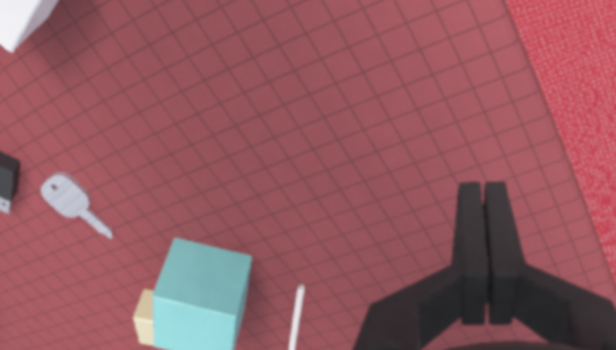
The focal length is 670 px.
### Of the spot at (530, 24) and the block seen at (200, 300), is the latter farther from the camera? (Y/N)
N.

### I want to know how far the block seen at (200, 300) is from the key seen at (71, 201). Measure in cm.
8.4

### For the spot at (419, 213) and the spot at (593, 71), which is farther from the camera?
spot at (593, 71)

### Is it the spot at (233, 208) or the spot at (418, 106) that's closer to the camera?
spot at (418, 106)

